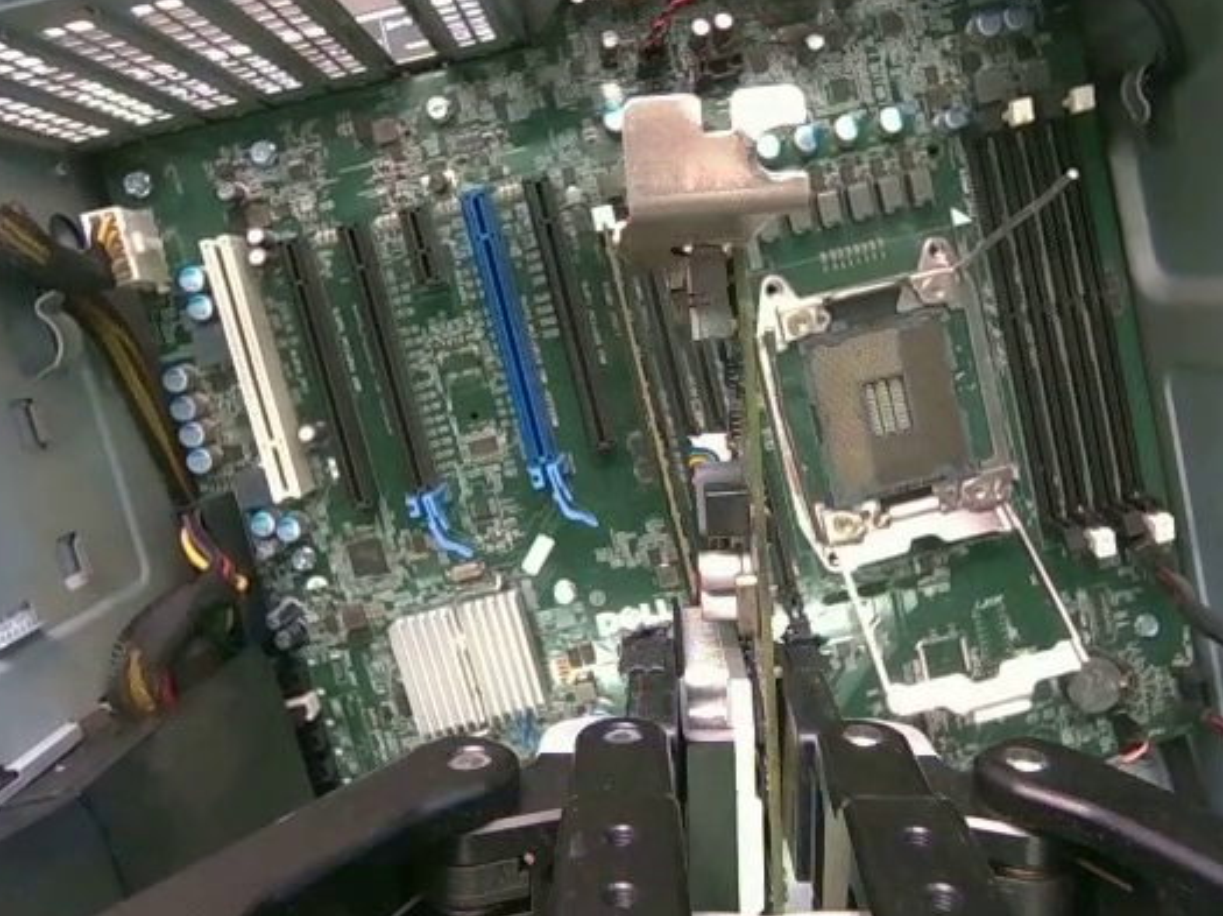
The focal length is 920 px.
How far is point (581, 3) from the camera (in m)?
0.291
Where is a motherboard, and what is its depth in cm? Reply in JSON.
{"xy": [497, 432], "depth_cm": 30.5}
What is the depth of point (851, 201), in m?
0.300
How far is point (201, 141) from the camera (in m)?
0.294
